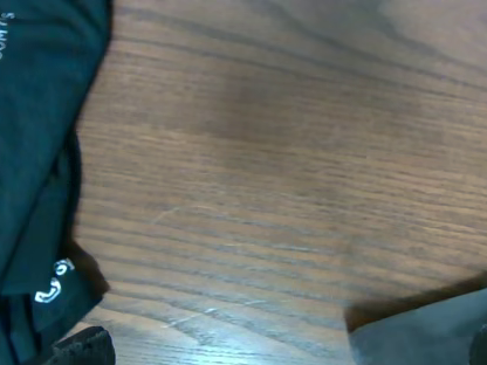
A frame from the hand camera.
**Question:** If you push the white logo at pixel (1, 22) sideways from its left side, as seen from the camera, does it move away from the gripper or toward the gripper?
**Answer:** toward the gripper

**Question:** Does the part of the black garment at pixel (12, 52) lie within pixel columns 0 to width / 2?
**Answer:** yes

